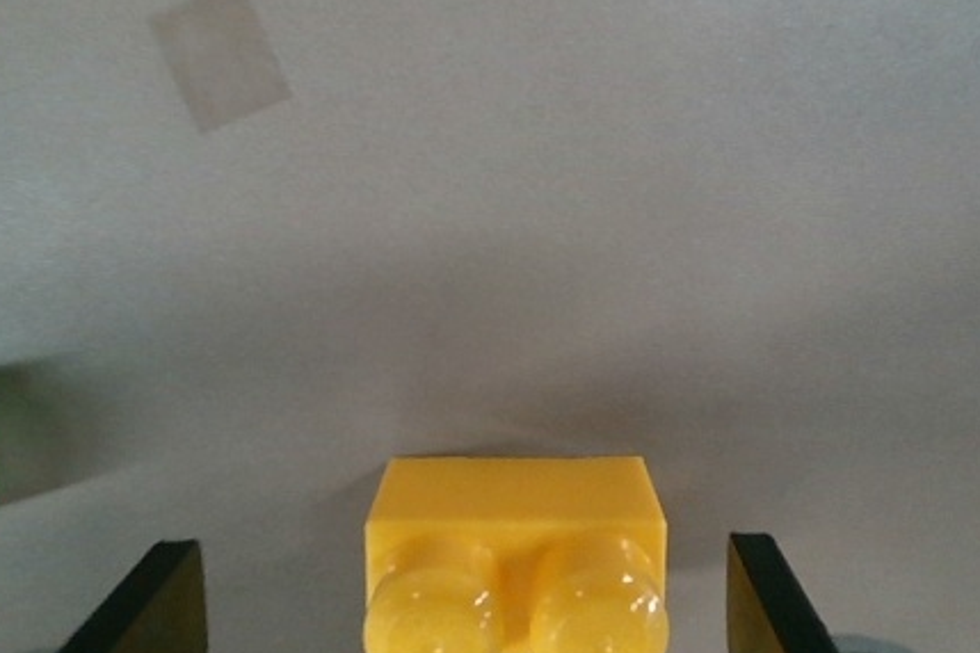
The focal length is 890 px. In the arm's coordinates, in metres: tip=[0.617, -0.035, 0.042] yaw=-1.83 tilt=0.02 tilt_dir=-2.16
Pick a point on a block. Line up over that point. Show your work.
Block: pixel (501, 558)
Where the gripper would land: (475, 498)
Error right in the picture: about 0.006 m
Error up in the picture: about -0.010 m
Picture right, in the arm's axes = (cos(yaw), sin(yaw)) = (cos(-1.83), sin(-1.83)) = (-0.256, -0.967)
Picture up, in the arm's axes = (-sin(yaw), cos(yaw)) = (0.967, -0.256)
Move = error right * picture right + error up * picture up = 0.006 * (-0.256, -0.967) + (-0.010) * (0.967, -0.256) = (-0.011, -0.003) m
New position = tip + move = (0.617, -0.035) + (-0.011, -0.003) = (0.606, -0.038) m
Distance to move = sqrt((-0.011)^2 + (-0.003)^2) = 0.011 m
Already lined up (within 0.02 m)? 0.011 < 0.02, so yes
